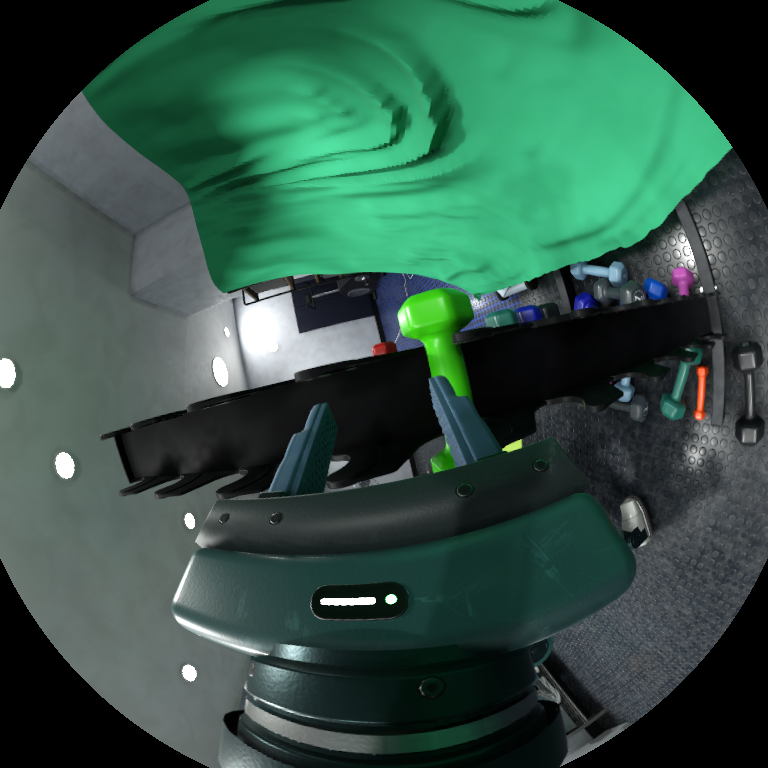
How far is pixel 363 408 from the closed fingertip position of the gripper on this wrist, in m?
0.087

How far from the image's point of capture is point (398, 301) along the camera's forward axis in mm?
3049

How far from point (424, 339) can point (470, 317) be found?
41 millimetres

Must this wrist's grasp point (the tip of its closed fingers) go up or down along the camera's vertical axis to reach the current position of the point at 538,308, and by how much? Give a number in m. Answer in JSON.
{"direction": "up", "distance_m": 0.225}

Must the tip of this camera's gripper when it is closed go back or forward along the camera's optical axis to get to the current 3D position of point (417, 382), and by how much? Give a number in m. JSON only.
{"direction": "forward", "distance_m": 0.081}

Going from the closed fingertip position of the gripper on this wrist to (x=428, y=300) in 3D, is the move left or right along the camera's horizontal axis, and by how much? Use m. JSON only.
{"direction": "right", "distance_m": 0.034}

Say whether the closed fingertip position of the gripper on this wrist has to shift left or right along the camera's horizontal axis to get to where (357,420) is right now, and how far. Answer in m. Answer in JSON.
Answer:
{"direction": "left", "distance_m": 0.023}

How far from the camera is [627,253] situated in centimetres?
41.9

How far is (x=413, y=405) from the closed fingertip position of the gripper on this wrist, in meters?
0.088

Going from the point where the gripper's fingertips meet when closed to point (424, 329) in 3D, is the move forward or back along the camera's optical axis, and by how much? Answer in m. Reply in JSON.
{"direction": "forward", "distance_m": 0.030}

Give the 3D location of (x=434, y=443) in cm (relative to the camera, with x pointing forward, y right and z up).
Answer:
(306.9, 63.0, -74.2)

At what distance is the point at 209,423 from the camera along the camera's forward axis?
24.5cm

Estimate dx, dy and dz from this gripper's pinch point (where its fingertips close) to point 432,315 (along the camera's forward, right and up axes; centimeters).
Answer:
(2.3, 3.7, 6.1)

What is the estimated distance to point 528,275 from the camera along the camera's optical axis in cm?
72.7

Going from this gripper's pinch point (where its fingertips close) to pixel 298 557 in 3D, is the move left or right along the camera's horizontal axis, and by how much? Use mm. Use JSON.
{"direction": "left", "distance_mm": 18}

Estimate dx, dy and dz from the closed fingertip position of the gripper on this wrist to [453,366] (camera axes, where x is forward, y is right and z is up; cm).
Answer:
(3.8, 5.5, 2.6)

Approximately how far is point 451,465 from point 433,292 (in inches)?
5.29

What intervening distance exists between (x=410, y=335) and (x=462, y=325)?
0.042m

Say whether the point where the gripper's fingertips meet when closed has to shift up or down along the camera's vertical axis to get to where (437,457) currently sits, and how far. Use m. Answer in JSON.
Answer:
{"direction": "down", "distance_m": 0.052}

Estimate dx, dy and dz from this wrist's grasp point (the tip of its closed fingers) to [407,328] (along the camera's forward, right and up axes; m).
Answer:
(0.039, 0.020, 0.055)
